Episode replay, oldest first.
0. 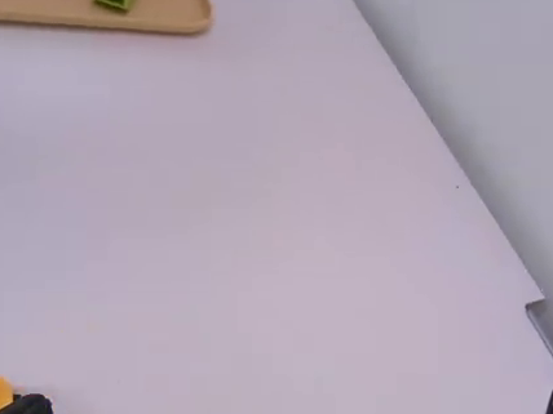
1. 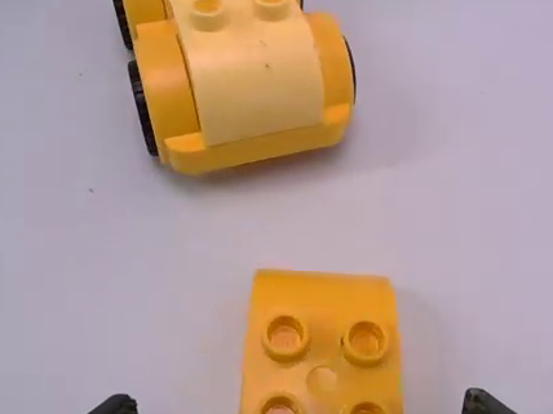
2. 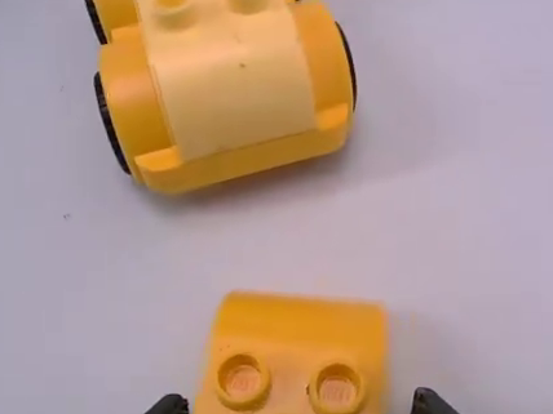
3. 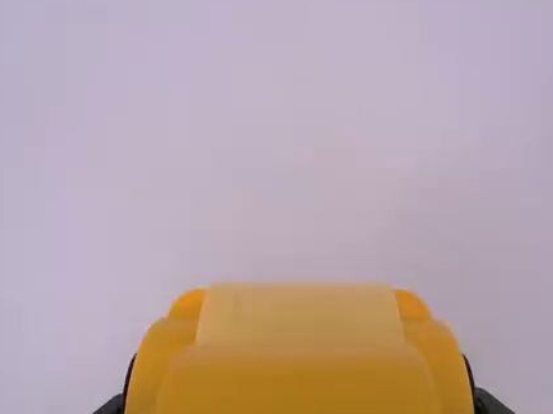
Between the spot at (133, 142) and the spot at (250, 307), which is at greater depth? spot at (133, 142)
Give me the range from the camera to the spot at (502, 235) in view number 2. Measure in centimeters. 12.2
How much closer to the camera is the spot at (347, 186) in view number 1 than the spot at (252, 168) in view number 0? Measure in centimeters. 25.7
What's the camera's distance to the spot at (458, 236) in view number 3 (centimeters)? 22.2
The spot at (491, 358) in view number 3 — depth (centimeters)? 21.0
